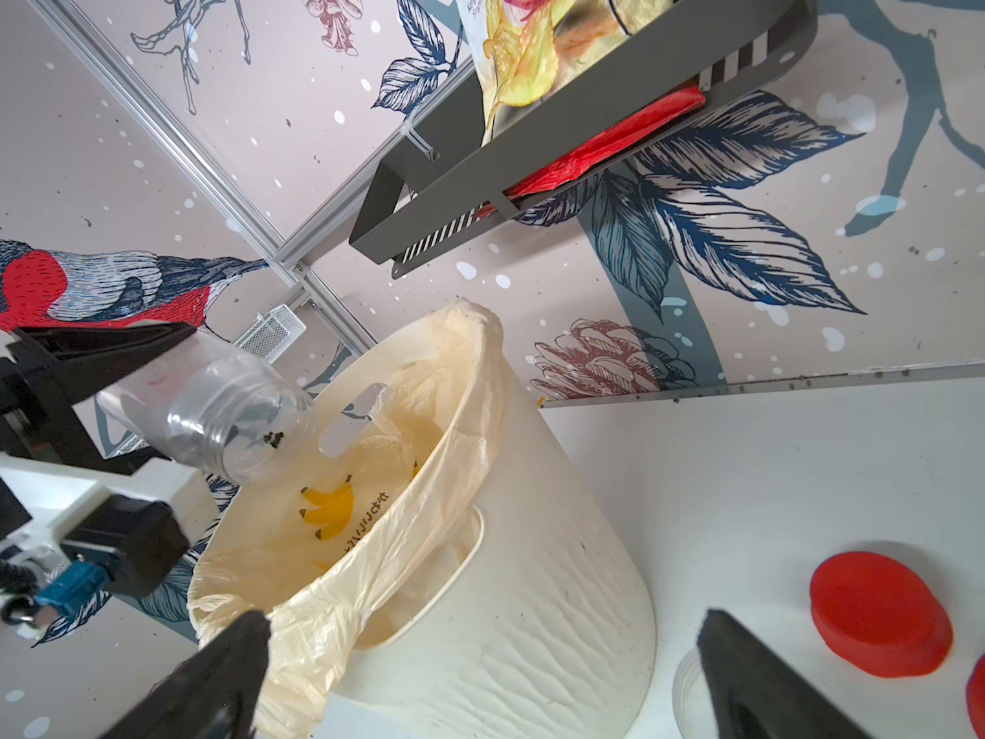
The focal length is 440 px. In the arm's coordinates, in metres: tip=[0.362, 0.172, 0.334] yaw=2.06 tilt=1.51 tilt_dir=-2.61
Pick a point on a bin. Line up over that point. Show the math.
Bin: pixel (529, 604)
Spot straight below the gripper: below the picture
Offset right in the picture ≈ -0.057 m
Offset up in the picture ≈ 0.107 m
Picture right, in the arm's axes = (cos(yaw), sin(yaw)) = (cos(2.06), sin(2.06)) = (-0.470, 0.883)
Picture up, in the arm's axes = (-sin(yaw), cos(yaw)) = (-0.883, -0.470)
Move = offset right × picture right + offset up × picture up = -0.057 × (-0.470, 0.883) + 0.107 × (-0.883, -0.470) = (-0.068, -0.101) m
Goal = tip + move = (0.362, 0.172) + (-0.068, -0.101) = (0.294, 0.071) m
Length of the move = √((-0.068)² + (-0.101)²) = 0.122 m
Already lined up (within 0.02 m)? 0.122 ≥ 0.02, so no
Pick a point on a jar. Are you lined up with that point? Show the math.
Jar: pixel (206, 413)
Spot straight below the gripper: below the picture
Offset right in the picture ≈ -0.154 m
Offset up in the picture ≈ 0.143 m
Picture right, in the arm's axes = (cos(yaw), sin(yaw)) = (cos(2.06), sin(2.06)) = (-0.470, 0.883)
Picture up, in the arm's axes = (-sin(yaw), cos(yaw)) = (-0.883, -0.470)
Move = offset right × picture right + offset up × picture up = -0.154 × (-0.470, 0.883) + 0.143 × (-0.883, -0.470) = (-0.054, -0.203) m
Goal = tip + move = (0.362, 0.172) + (-0.054, -0.203) = (0.308, -0.031) m
Length of the move = √((-0.054)² + (-0.203)²) = 0.210 m
Lined up (within 0.02 m)? 0.210 ≥ 0.02, so no
